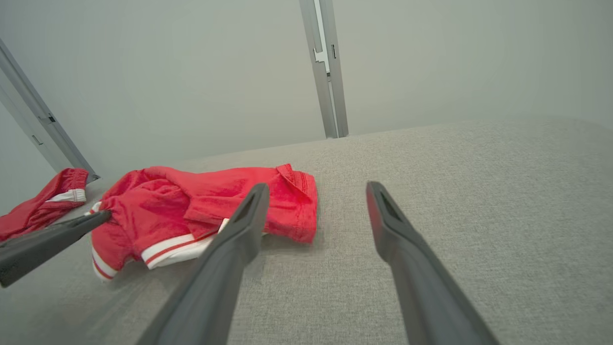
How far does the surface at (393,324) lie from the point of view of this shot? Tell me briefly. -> 177 millimeters or so.
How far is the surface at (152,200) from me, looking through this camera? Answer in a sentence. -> The depth is 242 millimeters.
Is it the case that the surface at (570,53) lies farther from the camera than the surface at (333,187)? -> yes
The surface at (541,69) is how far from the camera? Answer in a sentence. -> That's 600 millimeters.
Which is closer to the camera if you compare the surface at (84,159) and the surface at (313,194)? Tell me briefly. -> Closer: the surface at (313,194)
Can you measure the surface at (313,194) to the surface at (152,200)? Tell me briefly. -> Somewhere around 164 millimeters.
